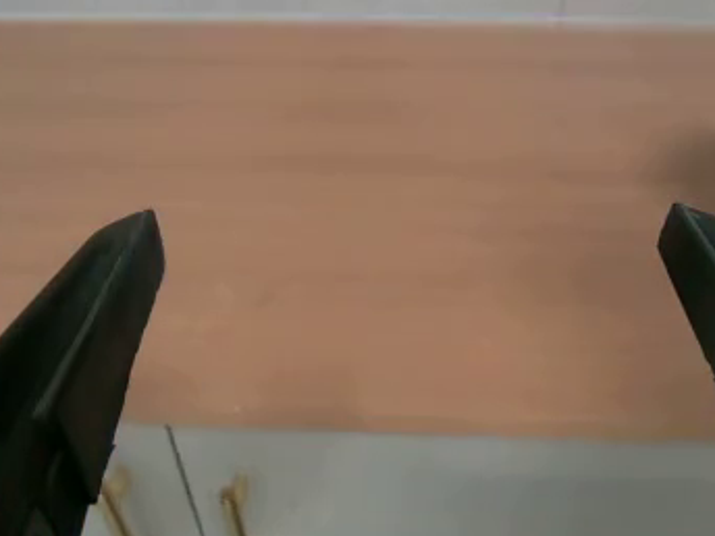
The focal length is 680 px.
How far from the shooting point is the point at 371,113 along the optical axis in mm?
655

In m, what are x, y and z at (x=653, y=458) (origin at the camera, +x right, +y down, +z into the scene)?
(0.185, 0.118, 0.411)

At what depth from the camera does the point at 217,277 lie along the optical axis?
0.475 metres

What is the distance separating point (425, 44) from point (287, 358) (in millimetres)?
499

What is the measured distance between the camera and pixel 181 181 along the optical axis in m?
0.566

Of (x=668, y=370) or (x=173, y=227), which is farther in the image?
(x=173, y=227)

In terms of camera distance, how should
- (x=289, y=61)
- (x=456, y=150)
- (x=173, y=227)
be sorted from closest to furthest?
(x=173, y=227), (x=456, y=150), (x=289, y=61)

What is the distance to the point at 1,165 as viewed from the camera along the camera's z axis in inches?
23.27

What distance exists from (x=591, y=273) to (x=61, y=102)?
1.758 ft

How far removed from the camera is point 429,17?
843 millimetres

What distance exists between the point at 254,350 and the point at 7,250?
221 millimetres

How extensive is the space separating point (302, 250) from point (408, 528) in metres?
0.217

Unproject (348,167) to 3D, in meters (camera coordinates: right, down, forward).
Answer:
(-0.007, -0.087, 0.580)

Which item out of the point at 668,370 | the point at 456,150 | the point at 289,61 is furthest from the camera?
the point at 289,61

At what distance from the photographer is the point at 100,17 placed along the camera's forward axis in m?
0.856

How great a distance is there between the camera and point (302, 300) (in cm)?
45.6

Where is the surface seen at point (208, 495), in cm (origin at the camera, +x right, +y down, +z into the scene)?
(-9.9, 15.3, 45.1)

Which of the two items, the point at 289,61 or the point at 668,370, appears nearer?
the point at 668,370

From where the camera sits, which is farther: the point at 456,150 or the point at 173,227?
the point at 456,150

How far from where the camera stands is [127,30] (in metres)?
0.822

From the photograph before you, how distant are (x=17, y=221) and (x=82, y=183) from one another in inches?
2.42

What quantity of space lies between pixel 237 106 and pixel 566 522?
475 mm

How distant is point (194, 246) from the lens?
502 mm
